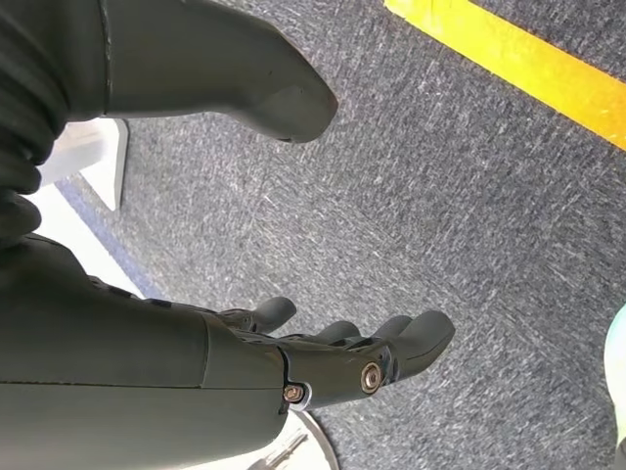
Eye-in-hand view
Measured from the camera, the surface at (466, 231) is 24.5 inches away.
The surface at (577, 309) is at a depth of 21.6 inches.
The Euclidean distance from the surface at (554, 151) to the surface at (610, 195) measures 3.3 inches.
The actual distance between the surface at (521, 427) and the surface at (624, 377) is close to 8.4 inches.
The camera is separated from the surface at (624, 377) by 19.4 inches.
